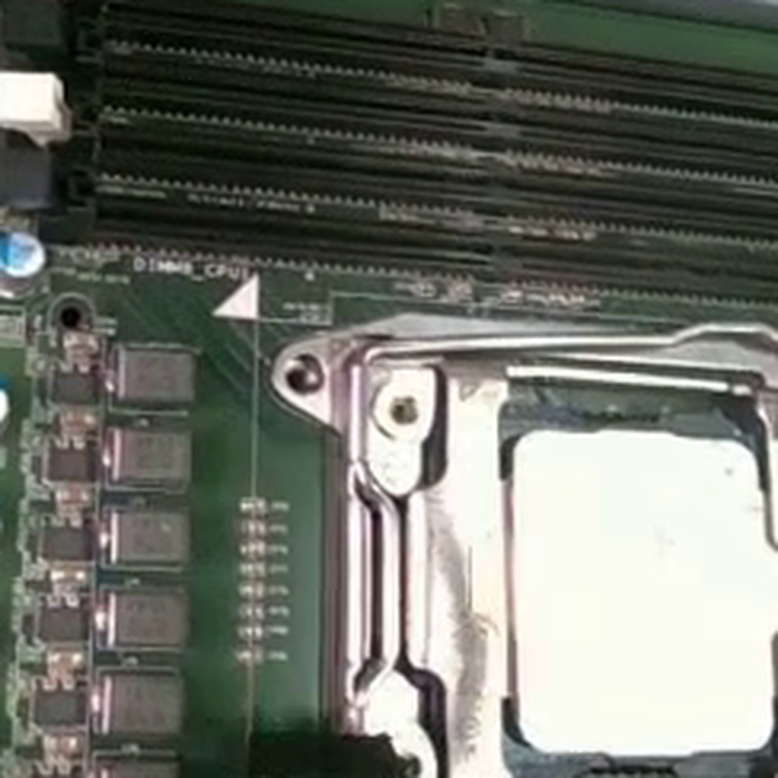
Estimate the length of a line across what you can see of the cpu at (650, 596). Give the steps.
Real span ~ 4.4 cm
Endpoints: (650, 432), (650, 757)
Apparent span = 757 - 432 = 325 px
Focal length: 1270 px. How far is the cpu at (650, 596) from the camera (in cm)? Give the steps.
Distance from the camera = focal length * real span / apparent span = 1270 * 4.4 / 325 = 17.2 cm
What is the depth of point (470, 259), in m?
0.186
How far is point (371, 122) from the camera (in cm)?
18.5
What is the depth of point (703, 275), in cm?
19.6
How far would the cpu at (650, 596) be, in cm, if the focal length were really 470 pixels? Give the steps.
Distance from the camera = focal length * real span / apparent span = 470 * 4.4 / 325 = 6.4 cm
